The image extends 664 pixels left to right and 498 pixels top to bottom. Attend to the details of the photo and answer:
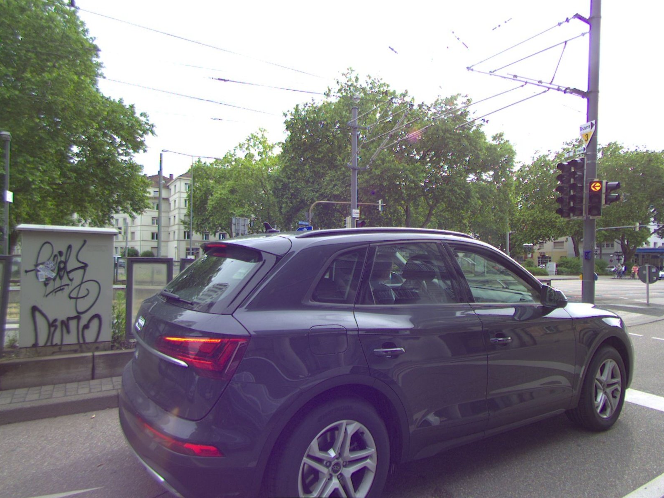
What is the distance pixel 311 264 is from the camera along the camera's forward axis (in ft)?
7.59

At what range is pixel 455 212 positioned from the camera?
166 ft

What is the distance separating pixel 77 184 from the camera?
3390 cm

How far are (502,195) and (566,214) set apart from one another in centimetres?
3747

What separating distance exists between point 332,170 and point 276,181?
6.14m

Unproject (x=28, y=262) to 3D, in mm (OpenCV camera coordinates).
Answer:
(-2956, 132, 3870)

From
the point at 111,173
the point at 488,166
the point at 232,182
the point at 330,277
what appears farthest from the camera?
the point at 232,182

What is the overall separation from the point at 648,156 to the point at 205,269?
74.0 meters

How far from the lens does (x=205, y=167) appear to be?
6363cm

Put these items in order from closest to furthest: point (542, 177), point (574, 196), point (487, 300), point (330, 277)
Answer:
point (330, 277), point (487, 300), point (574, 196), point (542, 177)

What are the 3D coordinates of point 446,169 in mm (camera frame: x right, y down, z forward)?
(10342, -6941, 37404)

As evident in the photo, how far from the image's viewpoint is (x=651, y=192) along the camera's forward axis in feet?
201

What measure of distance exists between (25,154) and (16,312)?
83.1ft

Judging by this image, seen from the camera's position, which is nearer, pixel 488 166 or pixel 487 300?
pixel 487 300

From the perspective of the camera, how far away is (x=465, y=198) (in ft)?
127

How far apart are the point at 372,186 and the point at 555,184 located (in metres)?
27.1

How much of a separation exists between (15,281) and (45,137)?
84.1 feet

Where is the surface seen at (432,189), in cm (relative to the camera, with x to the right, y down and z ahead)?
(941, -539, 3891)

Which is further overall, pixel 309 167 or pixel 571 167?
pixel 309 167

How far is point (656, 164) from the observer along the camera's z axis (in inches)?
2283

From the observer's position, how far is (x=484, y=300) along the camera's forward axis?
2845 millimetres

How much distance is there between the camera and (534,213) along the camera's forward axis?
78.6m

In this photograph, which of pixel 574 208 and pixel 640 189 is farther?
pixel 640 189
